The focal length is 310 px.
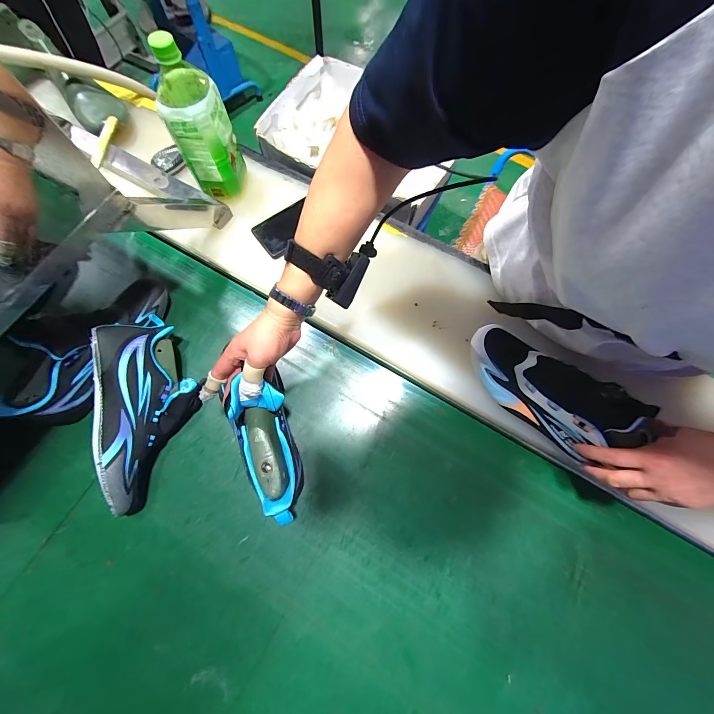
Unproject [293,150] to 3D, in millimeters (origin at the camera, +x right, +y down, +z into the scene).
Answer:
(-136, -441, 666)

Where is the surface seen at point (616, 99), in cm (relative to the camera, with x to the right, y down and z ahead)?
(12.3, -12.2, 14.8)

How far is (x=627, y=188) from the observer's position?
0.178m

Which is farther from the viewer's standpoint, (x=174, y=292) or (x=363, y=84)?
(x=174, y=292)

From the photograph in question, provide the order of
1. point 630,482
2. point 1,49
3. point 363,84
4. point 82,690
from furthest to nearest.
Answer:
point 1,49 → point 82,690 → point 630,482 → point 363,84

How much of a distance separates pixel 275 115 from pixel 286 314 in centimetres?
58.2

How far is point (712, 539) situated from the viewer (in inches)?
17.31

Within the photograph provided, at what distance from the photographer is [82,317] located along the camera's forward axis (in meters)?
0.482

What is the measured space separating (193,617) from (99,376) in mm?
360

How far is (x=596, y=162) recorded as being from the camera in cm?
17.2

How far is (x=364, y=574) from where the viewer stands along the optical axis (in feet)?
1.472

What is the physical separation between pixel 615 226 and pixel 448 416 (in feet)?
1.207

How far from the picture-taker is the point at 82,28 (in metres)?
1.114

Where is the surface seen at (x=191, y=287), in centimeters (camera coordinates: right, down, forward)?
(-31.0, -13.0, 58.6)

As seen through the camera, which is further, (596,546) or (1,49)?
(1,49)

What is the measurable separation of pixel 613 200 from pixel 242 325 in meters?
0.521

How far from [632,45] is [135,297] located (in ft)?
2.091

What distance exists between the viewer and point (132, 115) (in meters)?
0.683

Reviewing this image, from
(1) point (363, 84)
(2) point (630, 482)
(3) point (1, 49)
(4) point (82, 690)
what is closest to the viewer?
(1) point (363, 84)

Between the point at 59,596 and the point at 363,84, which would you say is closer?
the point at 363,84

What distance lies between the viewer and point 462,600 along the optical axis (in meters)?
0.443

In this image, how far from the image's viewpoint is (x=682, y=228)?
6.39 inches

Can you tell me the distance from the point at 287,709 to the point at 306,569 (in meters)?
0.159
